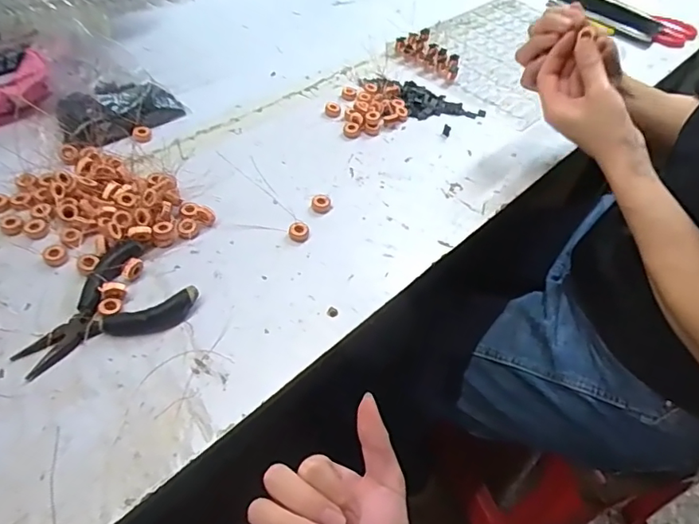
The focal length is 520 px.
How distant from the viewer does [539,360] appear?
629 millimetres

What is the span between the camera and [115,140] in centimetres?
55.4

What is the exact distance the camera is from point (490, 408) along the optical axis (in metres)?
0.663

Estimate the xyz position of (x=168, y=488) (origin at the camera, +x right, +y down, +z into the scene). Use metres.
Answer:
(-0.119, 0.149, 0.344)

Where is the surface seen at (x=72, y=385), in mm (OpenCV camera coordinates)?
(-195, 87, 370)

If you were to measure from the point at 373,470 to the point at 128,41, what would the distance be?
61.3cm

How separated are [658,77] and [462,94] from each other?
366mm

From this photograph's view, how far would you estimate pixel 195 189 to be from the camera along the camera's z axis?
0.498 meters

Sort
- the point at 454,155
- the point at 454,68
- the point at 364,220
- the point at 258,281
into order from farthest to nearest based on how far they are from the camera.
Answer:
the point at 454,68 → the point at 454,155 → the point at 364,220 → the point at 258,281

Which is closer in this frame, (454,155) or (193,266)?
(193,266)

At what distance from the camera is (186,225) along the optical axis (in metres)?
0.480

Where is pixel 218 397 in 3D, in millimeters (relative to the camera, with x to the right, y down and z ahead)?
(-94, 98, 377)

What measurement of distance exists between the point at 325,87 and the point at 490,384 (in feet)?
1.427

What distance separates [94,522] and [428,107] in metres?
0.557

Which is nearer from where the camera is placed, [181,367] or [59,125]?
[181,367]

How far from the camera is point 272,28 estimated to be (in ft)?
2.596

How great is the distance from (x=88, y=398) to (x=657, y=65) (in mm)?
925

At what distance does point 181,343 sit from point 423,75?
1.684ft

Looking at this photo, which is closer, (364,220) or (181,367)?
(181,367)

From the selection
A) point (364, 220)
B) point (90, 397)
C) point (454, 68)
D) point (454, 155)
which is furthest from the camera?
point (454, 68)

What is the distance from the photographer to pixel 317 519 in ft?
1.012

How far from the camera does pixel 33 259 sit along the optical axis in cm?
43.2

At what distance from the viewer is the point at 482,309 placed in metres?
0.707
